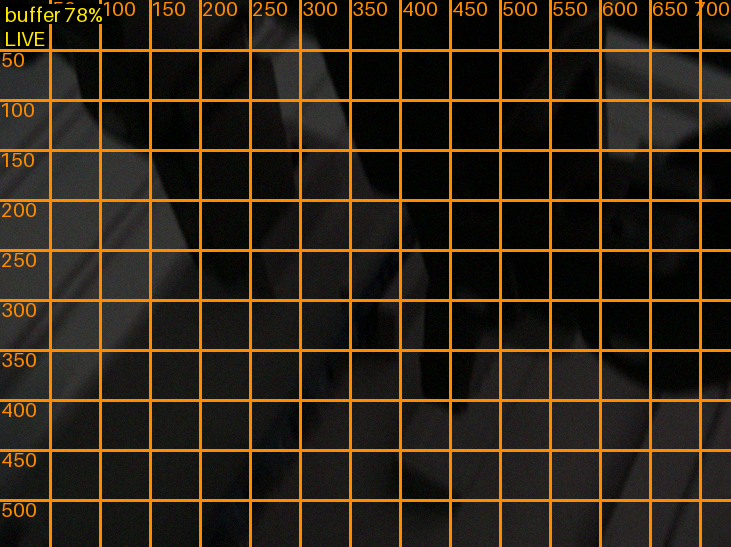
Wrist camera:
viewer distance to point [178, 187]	141 mm
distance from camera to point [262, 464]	193 mm
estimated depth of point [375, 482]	207 mm
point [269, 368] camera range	221 mm
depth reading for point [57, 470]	211 mm
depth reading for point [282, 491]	207 mm
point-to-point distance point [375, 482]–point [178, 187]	95 mm
